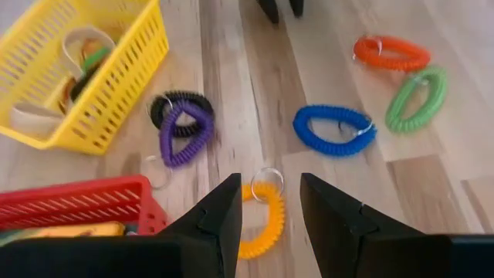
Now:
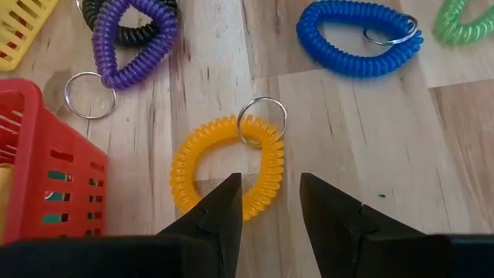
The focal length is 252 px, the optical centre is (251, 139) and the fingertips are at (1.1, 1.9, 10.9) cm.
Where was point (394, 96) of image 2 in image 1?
[361, 168]
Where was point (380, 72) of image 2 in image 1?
[350, 152]
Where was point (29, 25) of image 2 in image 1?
[115, 124]
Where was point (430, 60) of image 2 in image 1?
[385, 143]
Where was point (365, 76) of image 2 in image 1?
[340, 155]
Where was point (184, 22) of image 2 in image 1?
[217, 118]
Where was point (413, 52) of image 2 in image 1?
[371, 138]
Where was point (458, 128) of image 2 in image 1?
[407, 190]
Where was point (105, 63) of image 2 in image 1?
[166, 150]
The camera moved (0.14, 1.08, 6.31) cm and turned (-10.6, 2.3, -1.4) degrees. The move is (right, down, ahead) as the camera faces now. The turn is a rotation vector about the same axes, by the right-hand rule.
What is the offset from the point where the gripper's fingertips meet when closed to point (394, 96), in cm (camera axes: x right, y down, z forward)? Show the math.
In image 1: (361, 168)
Lens distortion: small
Corrected for the turn = (361, 168) rotated by (10.6, -2.3, 1.4) degrees = (348, 124)
Disparity in x = 348 − 394 = -46 px
Pixels from centre = 348 − 251 = 97 px
Depth = (focal length × move right − pixels from centre × move ahead) ÷ disparity = (252 × 0.14 − 97 × 6.31) ÷ (-46) = (35.28 − 612.07) ÷ (-46) = -576.79 ÷ (-46) = 12.5 cm
Right of the camera = (x − centre x) × depth ÷ focal length = (394 − 251) × 12.5 ÷ 252 = 7.1 cm
Down from the camera = (y − centre y) × depth ÷ focal length = (96 − 139) × 12.5 ÷ 252 = -2.1 cm
From the fingertips = (right, down, depth) − fingertips = (7.1, -2.1, 12.5) − (1.1, 1.9, 10.9) = (6.0, -4.0, 1.6) cm
Between the fingers? no
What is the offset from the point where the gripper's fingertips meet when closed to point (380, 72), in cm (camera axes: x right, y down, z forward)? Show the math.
In image 1: (350, 152)
Lens distortion: small
Corrected for the turn = (350, 152) rotated by (10.6, -2.3, 1.4) degrees = (339, 108)
Disparity in x = 339 − 380 = -41 px
Pixels from centre = 339 − 251 = 88 px
Depth = (focal length × move right − pixels from centre × move ahead) ÷ disparity = (252 × 0.14 − 88 × 6.31) ÷ (-41) = (35.28 − 555.28) ÷ (-41) = -520 ÷ (-41) = 12.7 cm
Right of the camera = (x − centre x) × depth ÷ focal length = (380 − 251) × 12.7 ÷ 252 = 6.5 cm
Down from the camera = (y − centre y) × depth ÷ focal length = (72 − 139) × 12.7 ÷ 252 = -3.4 cm
From the fingertips = (right, down, depth) − fingertips = (6.5, -3.4, 12.7) − (1.1, 1.9, 10.9) = (5.4, -5.3, 1.8) cm
Between the fingers? no
